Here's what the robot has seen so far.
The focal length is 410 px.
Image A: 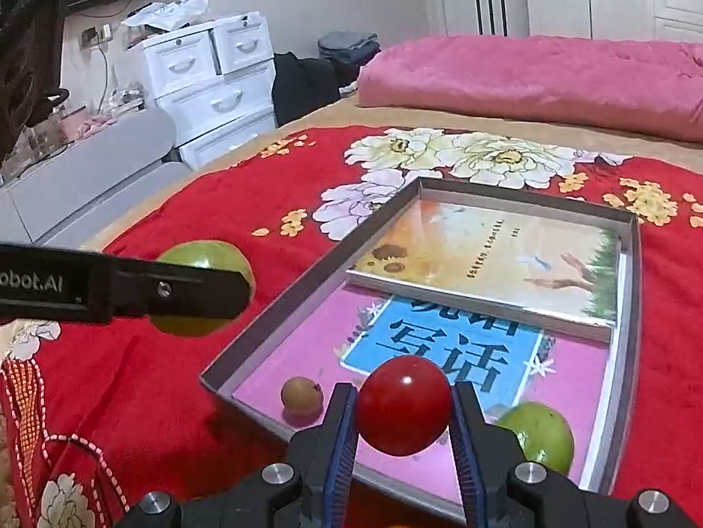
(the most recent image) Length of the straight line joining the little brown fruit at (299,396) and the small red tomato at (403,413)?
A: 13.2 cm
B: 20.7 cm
A: 13.2 cm

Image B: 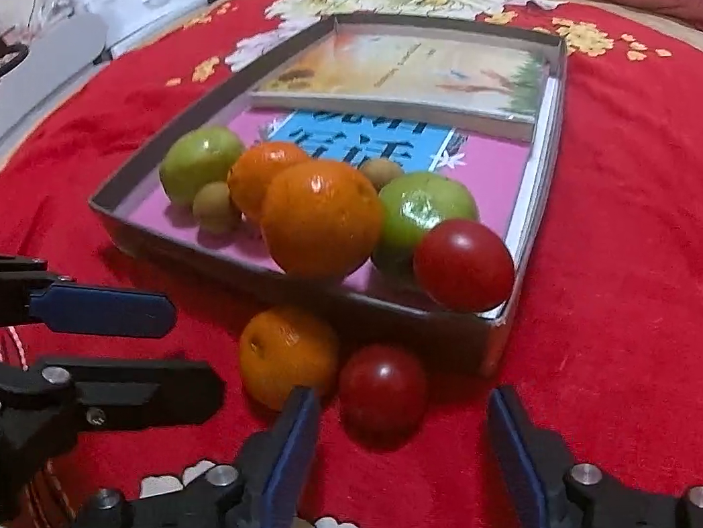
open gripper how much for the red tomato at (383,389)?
3.1 cm

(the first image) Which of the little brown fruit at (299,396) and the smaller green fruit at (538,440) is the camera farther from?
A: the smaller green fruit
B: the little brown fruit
B: the little brown fruit

